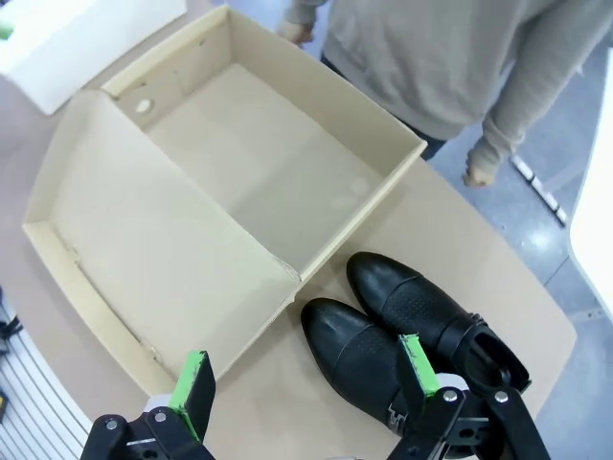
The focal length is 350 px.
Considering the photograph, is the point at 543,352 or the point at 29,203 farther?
the point at 543,352

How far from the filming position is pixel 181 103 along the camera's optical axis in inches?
19.05

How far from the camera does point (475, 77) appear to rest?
46.5 cm

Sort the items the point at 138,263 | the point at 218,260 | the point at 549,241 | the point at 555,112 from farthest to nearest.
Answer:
the point at 555,112 → the point at 549,241 → the point at 138,263 → the point at 218,260

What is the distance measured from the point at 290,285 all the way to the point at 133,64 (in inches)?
12.78

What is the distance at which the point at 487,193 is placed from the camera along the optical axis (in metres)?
1.530

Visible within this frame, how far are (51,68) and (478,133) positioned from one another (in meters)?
1.818

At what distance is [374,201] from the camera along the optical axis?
1.122 feet

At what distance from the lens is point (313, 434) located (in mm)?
384

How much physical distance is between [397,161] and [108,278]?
0.392m

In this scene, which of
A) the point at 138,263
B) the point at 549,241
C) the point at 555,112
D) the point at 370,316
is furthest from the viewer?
the point at 555,112

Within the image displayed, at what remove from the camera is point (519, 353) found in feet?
1.418

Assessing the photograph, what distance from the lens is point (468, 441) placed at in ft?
0.272

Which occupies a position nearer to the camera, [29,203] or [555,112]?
[29,203]

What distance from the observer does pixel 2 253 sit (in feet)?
1.297

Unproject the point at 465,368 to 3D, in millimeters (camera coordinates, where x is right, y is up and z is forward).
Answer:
(175, -139, 334)

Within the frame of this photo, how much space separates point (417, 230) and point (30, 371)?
71.4cm

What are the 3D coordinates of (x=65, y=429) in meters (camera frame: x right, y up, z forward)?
(-0.427, -0.337, 0.450)

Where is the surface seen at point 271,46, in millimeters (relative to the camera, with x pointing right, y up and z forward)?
(-45, 260, 418)

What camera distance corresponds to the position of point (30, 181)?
0.429 meters

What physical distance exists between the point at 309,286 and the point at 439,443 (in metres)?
0.358

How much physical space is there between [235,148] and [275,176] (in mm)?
73
